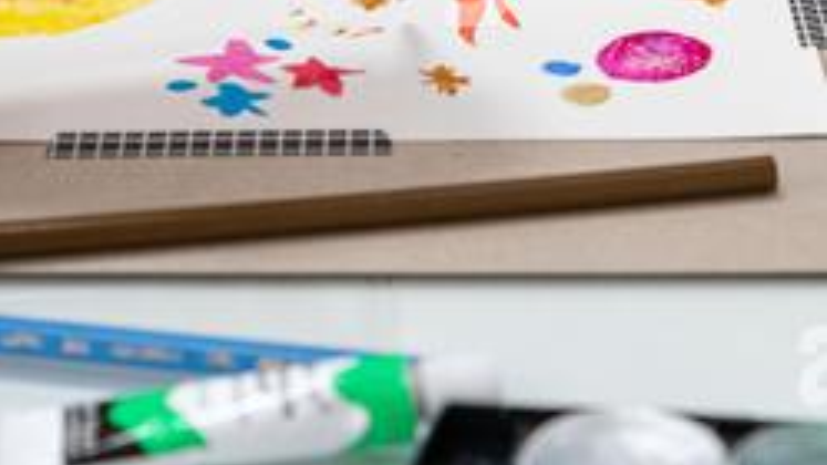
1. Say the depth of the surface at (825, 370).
around 25.5 inches
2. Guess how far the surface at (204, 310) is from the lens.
around 26.4 inches
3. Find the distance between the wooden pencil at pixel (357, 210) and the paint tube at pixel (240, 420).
around 3.3 inches
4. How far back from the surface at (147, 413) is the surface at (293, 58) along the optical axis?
around 5.7 inches
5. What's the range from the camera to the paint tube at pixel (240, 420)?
around 24.2 inches
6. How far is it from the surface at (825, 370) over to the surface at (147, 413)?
around 5.1 inches
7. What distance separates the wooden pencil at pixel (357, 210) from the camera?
around 27.2 inches
